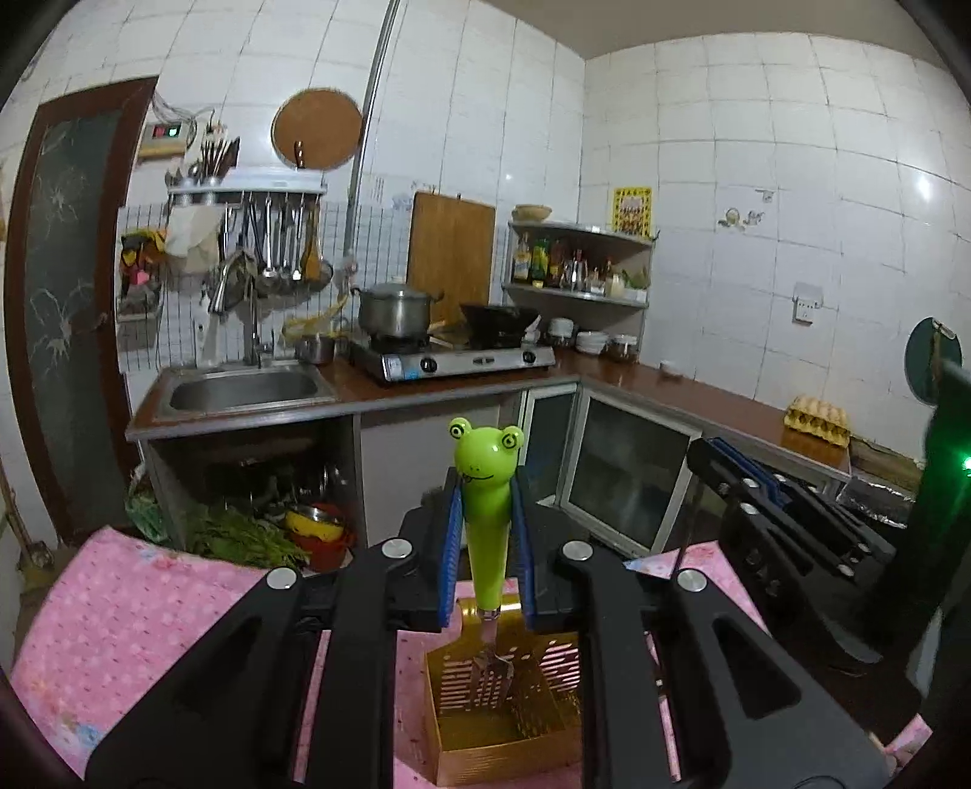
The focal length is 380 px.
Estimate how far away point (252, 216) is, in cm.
98.9
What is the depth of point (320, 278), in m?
1.224
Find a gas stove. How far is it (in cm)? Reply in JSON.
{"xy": [386, 363], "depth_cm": 102.2}
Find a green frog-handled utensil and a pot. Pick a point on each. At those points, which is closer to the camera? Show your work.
Green frog-handled utensil: at (487, 453), depth: about 11.1 cm
Pot: at (395, 311), depth: about 114.4 cm
Depths: 11.1 < 114.4
Closer: green frog-handled utensil
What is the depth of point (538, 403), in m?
1.364
